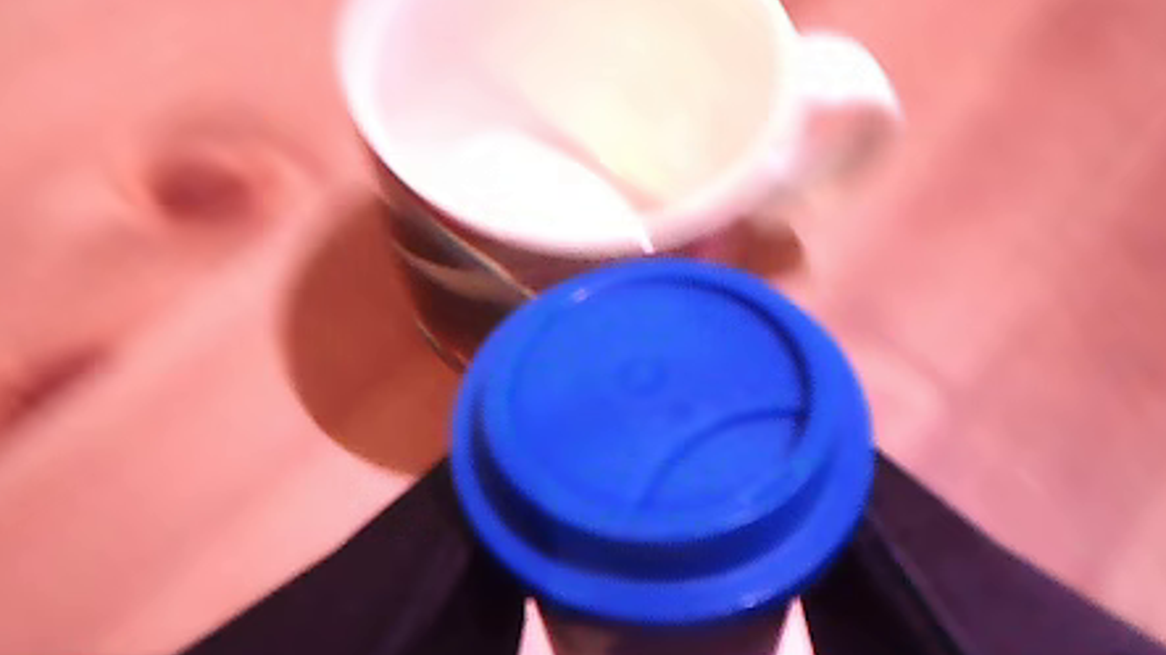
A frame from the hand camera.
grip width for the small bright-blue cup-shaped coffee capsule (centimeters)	3
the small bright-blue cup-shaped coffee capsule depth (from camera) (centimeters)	9
